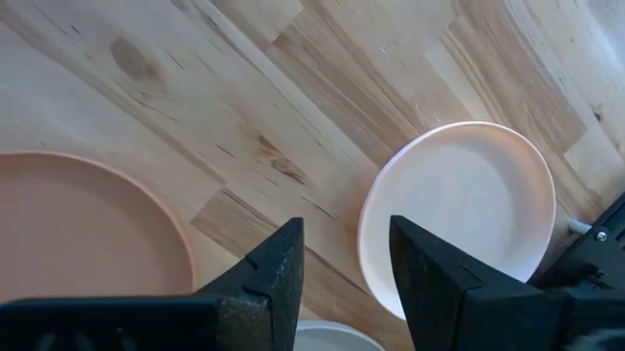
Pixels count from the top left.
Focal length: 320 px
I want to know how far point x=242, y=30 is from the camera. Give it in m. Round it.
0.22 m
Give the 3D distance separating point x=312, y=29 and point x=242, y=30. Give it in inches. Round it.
2 in
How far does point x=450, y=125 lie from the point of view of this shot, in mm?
251 mm
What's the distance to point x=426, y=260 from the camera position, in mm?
76 mm
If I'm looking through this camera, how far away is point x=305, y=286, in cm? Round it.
28 cm
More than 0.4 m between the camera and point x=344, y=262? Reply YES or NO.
NO
